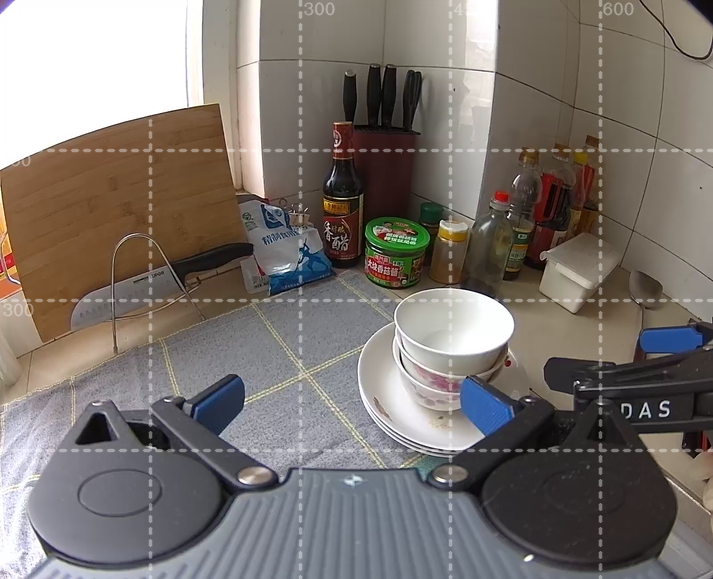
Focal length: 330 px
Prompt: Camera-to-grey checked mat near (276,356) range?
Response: roughly 38.2 centimeters

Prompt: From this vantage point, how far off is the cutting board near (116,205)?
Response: roughly 34.5 centimeters

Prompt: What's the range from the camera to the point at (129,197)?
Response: roughly 35.5 centimeters

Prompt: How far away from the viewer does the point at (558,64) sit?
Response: roughly 45.4 centimeters

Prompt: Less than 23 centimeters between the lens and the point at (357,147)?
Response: no

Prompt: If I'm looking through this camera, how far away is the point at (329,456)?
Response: roughly 27.5 centimeters

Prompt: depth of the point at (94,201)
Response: roughly 32.2 centimeters

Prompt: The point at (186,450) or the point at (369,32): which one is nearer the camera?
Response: the point at (186,450)

